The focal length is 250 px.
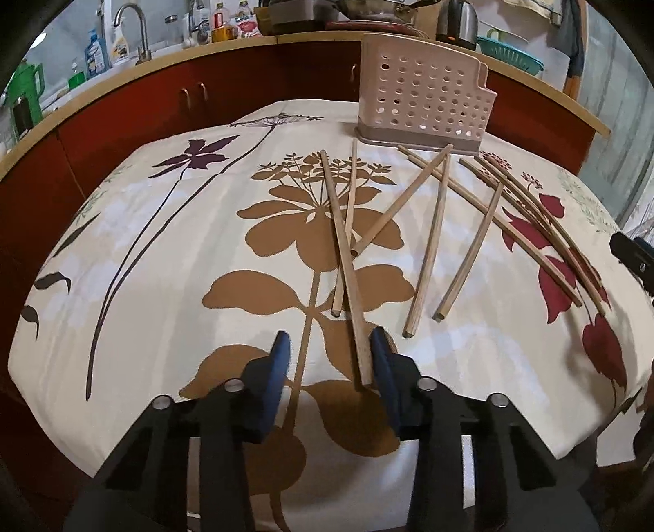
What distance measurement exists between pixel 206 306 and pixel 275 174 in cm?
15.2

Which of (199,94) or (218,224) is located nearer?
(218,224)

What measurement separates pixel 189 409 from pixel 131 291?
0.440 feet

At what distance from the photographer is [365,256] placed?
0.17m

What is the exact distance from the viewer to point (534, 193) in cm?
24.8

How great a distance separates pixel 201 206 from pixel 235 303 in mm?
117

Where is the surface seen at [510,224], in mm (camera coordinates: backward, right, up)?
(-200, 182, 50)

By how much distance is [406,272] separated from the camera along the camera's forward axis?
0.527 feet

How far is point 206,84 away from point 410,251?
2.555ft

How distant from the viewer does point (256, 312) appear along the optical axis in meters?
0.14

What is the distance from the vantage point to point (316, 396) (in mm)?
113

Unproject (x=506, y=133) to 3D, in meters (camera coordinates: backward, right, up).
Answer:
(-0.503, 0.515, 0.409)

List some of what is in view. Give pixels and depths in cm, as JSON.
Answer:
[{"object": "pink perforated utensil holder", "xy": [423, 108], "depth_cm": 24.0}]

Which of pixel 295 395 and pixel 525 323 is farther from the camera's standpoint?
pixel 525 323

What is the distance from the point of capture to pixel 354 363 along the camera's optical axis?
0.12 meters

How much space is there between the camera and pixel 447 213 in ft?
0.66

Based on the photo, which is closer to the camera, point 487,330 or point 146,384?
point 146,384

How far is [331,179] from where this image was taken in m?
0.22
